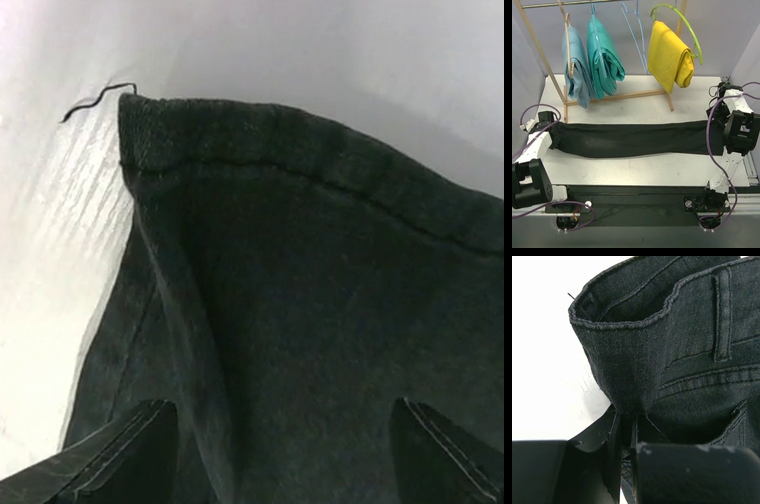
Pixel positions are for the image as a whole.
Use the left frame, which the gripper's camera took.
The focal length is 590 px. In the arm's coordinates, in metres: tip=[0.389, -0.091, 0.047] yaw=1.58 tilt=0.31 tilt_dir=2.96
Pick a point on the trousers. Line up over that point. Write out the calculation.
Trousers: pixel (408, 320)
Spot straight below the gripper: (268, 337)
Gap right in the image ≈ 0.042 m
Gap up in the image ≈ 0.005 m
Image right, in the arm's axes = (cos(yaw), sin(yaw)) = (cos(1.58), sin(1.58)) = (-0.009, 1.000)
Image up, in the arm's axes = (-sin(yaw), cos(yaw)) = (-1.000, -0.009)
Move = gap right · image right + gap up · image up = 0.042 · (-0.009, 1.000) + 0.005 · (-1.000, -0.009) = (-0.005, 0.042) m
New position = tip + move = (0.389, -0.091) + (-0.005, 0.042) = (0.384, -0.049) m
Length of the move = √((-0.005)² + 0.042²) = 0.042 m
Lined up to begin with (within 0.02 m)? 0.042 ≥ 0.02, so no
